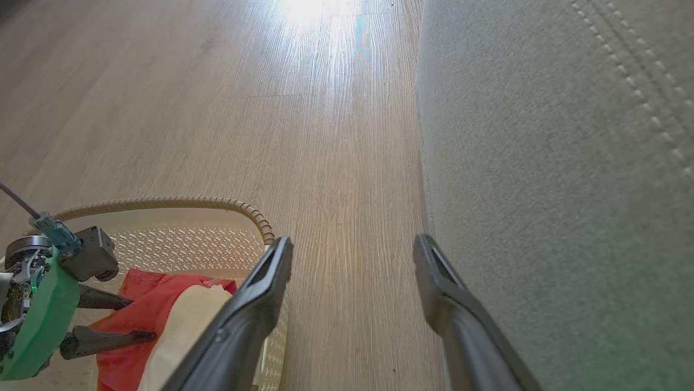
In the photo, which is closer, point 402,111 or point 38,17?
point 402,111

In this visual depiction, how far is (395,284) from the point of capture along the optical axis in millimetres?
401

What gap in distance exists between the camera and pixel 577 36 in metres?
0.13

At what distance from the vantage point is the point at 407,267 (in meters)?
0.41

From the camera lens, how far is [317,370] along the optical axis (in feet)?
1.16

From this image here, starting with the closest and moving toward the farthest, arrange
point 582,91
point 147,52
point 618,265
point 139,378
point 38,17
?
point 618,265 → point 582,91 → point 139,378 → point 147,52 → point 38,17

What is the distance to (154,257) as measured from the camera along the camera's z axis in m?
0.35

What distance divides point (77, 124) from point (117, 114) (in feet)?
0.31

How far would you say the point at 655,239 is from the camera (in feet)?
0.29

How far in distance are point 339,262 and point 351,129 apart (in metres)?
0.26

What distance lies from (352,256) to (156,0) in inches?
41.82

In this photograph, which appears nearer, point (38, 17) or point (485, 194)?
point (485, 194)

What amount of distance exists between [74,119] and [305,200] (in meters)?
0.59

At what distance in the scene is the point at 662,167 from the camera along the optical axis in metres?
0.09

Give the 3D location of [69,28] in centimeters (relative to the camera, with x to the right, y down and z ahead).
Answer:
(-86.8, -52.4, 91.0)

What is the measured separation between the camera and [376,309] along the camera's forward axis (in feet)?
1.27

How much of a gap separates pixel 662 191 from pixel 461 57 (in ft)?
0.59

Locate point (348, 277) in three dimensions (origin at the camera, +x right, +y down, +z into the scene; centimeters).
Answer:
(0.2, 11.2, 41.1)

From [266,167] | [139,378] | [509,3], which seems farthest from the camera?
[266,167]

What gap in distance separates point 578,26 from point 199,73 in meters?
0.75

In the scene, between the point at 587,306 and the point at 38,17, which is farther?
the point at 38,17

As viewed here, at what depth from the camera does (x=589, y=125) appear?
0.12 meters

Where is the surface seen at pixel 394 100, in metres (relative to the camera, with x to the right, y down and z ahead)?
(0.093, -0.184, 0.590)
